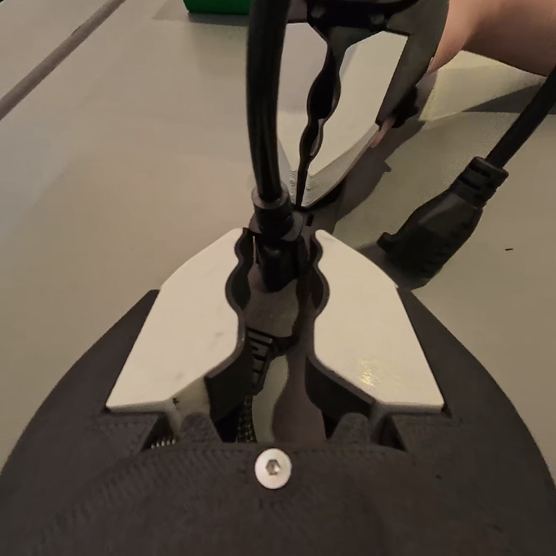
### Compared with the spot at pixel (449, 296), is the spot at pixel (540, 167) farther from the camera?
Yes

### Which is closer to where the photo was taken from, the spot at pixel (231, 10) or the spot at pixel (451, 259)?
The spot at pixel (451, 259)

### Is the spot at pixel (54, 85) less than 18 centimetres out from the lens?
No

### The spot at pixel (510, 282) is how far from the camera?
Roughly 17.2 centimetres

